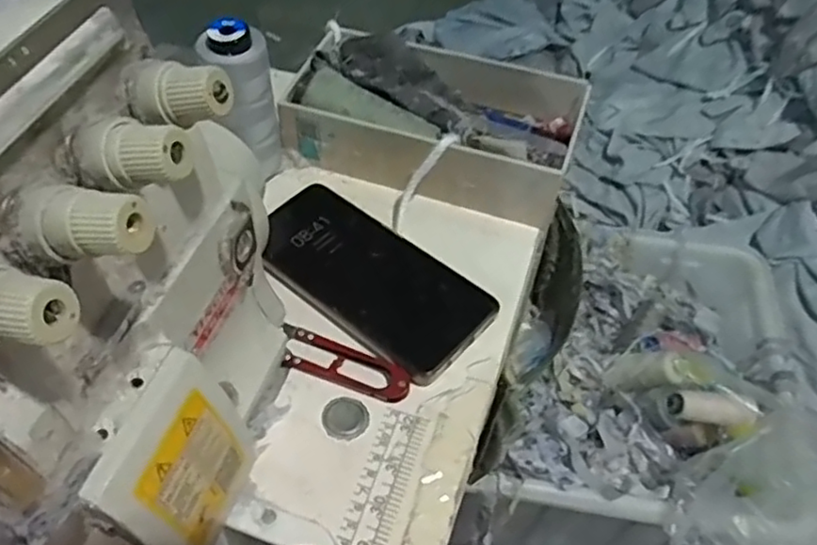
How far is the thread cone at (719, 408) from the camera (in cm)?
84.9
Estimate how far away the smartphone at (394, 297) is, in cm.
42.2
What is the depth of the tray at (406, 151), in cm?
48.8
